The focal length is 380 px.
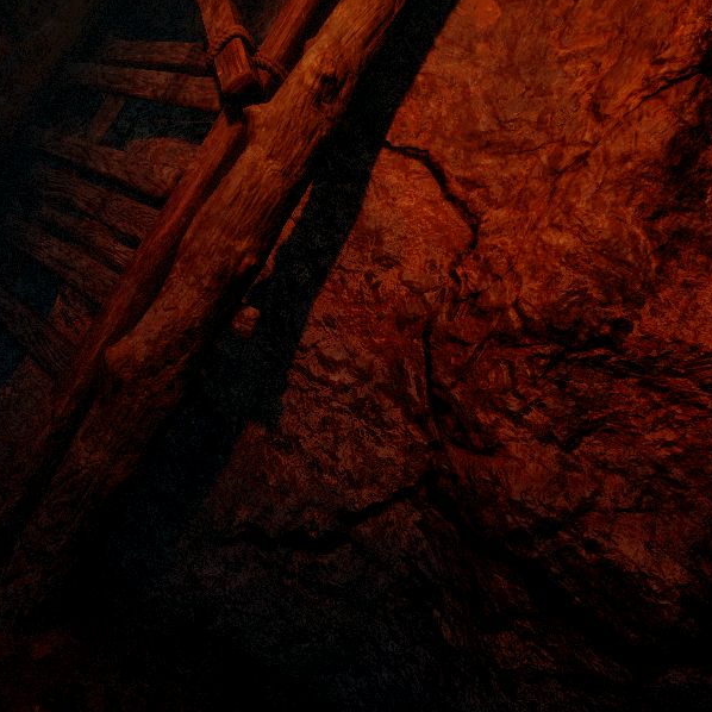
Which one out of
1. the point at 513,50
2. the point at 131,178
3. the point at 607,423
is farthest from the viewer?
the point at 131,178

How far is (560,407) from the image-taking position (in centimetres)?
164

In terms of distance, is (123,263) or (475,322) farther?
(123,263)

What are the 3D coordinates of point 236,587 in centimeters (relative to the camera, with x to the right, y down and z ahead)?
(-71, 137, 224)

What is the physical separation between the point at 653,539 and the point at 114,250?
3.30 m

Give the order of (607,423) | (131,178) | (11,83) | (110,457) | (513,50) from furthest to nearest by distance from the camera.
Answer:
1. (11,83)
2. (131,178)
3. (513,50)
4. (110,457)
5. (607,423)

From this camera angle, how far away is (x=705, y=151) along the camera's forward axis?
5.09 ft

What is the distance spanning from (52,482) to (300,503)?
1.23m

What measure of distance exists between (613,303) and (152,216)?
2.65 m

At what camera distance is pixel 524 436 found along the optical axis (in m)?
1.67

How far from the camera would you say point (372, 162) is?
2458 millimetres

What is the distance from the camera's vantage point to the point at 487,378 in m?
1.79

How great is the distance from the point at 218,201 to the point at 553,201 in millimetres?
1565

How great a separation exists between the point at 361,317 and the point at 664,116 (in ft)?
5.30

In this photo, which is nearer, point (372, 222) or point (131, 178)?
point (372, 222)

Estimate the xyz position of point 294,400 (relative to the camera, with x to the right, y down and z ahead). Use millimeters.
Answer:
(-403, 297, 2509)

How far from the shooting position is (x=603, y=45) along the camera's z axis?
1.90m

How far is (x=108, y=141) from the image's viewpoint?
3729 mm

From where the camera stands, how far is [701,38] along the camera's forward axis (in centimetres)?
147

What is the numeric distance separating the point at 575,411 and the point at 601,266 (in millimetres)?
620

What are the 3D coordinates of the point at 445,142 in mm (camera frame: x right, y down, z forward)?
(531, -1257, 2259)

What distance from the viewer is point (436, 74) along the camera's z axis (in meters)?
2.37

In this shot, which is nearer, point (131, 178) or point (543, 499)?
point (543, 499)
